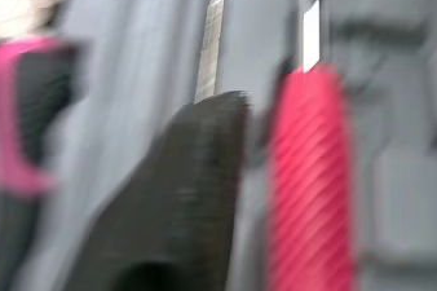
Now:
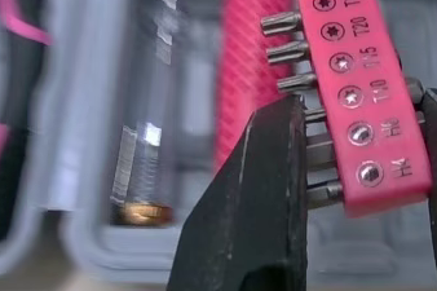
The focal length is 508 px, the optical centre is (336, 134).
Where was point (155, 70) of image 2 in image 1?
hidden
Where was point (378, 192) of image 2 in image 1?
out of view
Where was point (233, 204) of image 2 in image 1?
on the gripper
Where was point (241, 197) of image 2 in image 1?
on the gripper
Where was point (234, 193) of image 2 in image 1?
on the gripper
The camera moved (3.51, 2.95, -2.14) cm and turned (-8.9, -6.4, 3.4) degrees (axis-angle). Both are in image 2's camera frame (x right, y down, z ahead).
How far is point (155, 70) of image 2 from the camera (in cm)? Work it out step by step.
Match in image 1: hidden, so can't triangulate
Depth by eye ≈ 16.9 cm
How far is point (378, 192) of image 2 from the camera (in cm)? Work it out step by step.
Match in image 1: out of view, so can't triangulate
Depth by eye ≈ 8.7 cm
